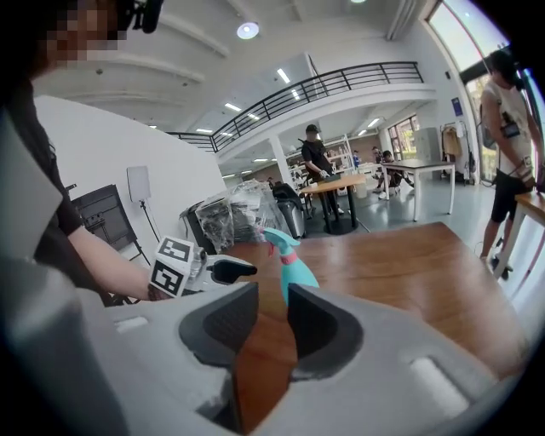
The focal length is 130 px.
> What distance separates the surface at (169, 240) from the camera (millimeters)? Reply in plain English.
From where the picture was taken, the surface at (169, 240) is about 198 mm away.
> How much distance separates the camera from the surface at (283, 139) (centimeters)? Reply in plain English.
From the viewpoint of this photo, the surface at (283, 139) is 391.2 cm away.
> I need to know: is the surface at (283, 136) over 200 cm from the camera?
Yes
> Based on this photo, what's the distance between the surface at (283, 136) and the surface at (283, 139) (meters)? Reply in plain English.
The distance separating the surface at (283, 136) and the surface at (283, 139) is roughly 0.179 m.
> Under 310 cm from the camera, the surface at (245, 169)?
No
